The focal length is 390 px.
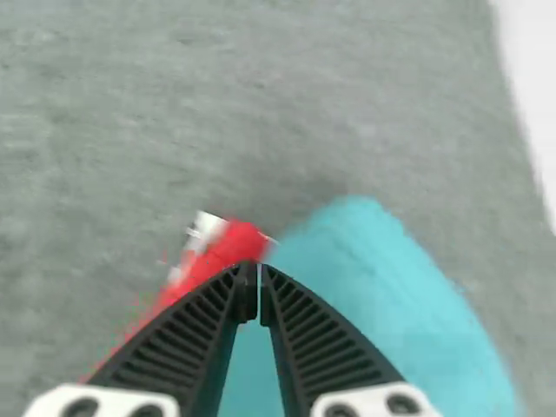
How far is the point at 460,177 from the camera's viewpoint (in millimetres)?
321

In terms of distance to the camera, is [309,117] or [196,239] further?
[309,117]

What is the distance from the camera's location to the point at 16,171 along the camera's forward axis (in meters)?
0.196

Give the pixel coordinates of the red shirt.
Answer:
(221, 248)

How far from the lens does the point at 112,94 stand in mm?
227

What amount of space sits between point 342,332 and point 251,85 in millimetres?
207

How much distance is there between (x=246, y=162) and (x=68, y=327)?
131 mm

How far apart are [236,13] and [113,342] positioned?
0.227 m

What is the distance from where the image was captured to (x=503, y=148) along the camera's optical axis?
1.159 ft

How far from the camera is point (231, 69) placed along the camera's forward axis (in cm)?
26.4

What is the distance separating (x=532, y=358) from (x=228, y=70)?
307 millimetres

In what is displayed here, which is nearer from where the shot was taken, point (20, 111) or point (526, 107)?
point (20, 111)

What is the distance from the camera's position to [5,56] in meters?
0.209

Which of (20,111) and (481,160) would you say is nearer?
(20,111)

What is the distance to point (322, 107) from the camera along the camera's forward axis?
28.6cm

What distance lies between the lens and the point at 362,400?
0.075 m

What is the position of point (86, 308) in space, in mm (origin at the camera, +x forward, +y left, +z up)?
(192, 98, -49)

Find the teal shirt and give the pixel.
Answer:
[374,303]

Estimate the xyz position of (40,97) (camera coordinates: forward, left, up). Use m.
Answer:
(0.211, 0.132, 0.060)
